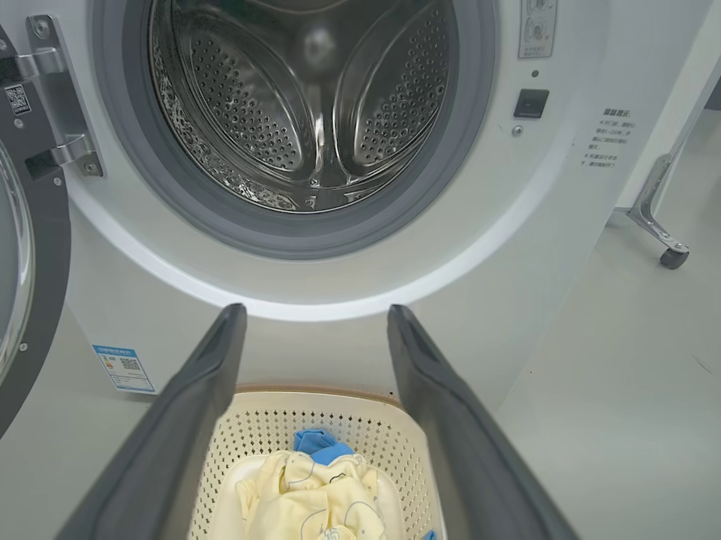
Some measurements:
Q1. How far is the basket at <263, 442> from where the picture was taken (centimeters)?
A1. Measured from the camera, the basket at <263, 442> is 50.3cm away.

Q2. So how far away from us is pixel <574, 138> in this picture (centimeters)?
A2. In this image, the depth of pixel <574, 138> is roughly 30.7cm.

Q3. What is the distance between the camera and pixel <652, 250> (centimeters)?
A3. Pixel <652, 250> is at a depth of 107.3cm.

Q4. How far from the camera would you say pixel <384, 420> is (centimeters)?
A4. From the lens, pixel <384, 420> is about 47.5cm away.

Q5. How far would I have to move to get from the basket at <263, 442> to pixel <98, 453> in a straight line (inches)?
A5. The distance from the basket at <263, 442> to pixel <98, 453> is 9.7in.

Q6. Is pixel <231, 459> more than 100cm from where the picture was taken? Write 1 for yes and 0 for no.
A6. 0

